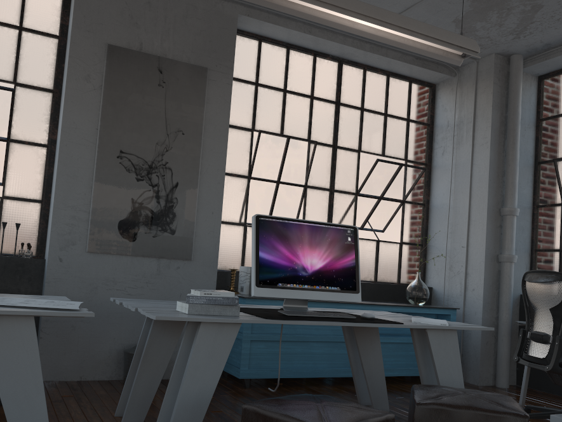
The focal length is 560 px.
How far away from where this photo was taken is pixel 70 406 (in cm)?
345

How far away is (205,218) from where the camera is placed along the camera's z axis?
4.75 metres

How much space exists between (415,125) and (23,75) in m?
3.97

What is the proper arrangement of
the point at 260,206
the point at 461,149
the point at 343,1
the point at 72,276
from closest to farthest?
1. the point at 343,1
2. the point at 72,276
3. the point at 260,206
4. the point at 461,149

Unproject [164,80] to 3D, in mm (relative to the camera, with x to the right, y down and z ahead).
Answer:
(-961, -1071, 4654)

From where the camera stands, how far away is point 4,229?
171 inches

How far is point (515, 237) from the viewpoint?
569 cm

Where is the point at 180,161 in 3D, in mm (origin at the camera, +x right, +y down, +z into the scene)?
(-837, -412, 4670)

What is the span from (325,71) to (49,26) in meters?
2.62

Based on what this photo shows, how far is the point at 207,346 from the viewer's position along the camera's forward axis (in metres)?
2.61

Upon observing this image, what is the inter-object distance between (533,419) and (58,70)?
4544 millimetres

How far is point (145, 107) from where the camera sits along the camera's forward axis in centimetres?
457

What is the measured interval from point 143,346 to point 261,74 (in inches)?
120

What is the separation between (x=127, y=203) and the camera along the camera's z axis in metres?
4.44

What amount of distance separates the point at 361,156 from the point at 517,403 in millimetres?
34738

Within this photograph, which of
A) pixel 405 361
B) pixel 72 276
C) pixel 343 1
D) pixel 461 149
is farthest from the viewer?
pixel 461 149

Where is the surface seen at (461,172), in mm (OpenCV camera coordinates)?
(1872, -397, 5900)

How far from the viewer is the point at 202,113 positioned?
479 centimetres

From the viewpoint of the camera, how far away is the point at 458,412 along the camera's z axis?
7.74 feet

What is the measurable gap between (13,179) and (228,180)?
1.81 meters

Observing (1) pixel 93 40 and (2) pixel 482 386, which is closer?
(1) pixel 93 40

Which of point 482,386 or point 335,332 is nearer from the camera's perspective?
point 335,332

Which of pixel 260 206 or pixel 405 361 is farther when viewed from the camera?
pixel 260 206
